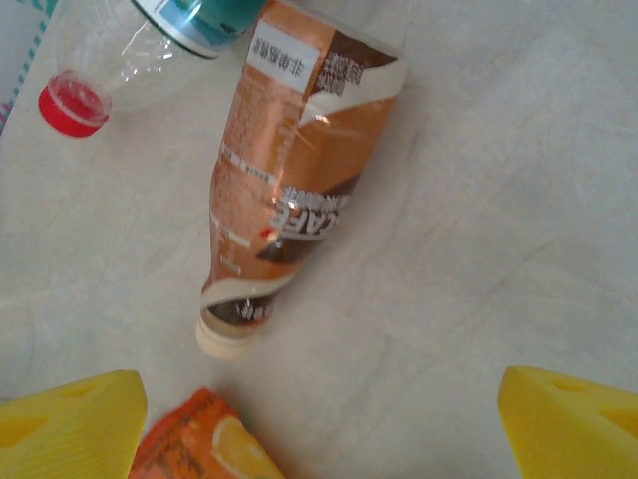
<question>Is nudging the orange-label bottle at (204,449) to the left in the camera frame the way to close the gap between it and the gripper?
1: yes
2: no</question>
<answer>2</answer>
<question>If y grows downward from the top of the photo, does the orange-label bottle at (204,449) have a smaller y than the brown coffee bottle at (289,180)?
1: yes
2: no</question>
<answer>2</answer>
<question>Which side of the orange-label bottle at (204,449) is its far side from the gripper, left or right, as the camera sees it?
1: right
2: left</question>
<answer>2</answer>
